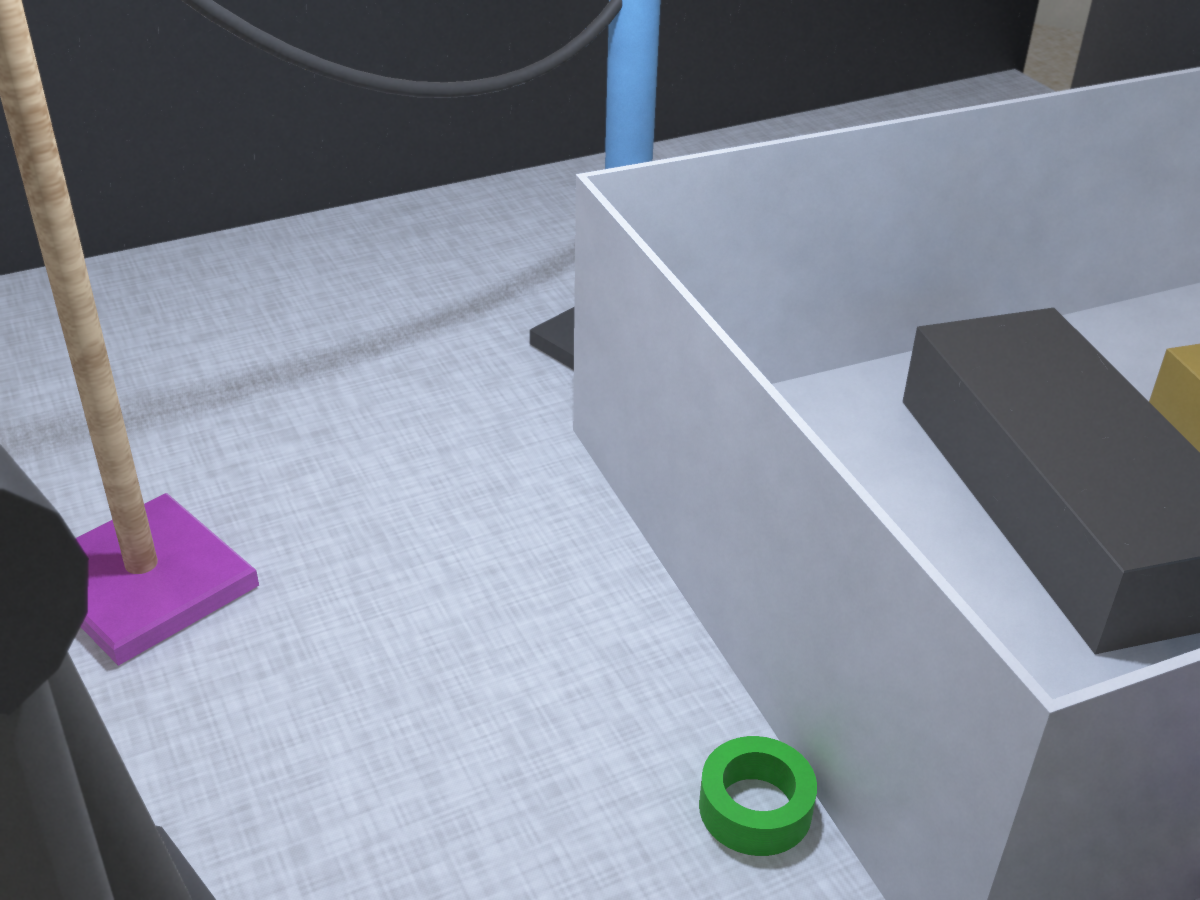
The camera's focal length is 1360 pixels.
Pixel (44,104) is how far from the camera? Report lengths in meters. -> 0.546 m
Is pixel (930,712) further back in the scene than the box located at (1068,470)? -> no
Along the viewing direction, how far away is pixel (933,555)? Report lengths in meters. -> 0.736 m
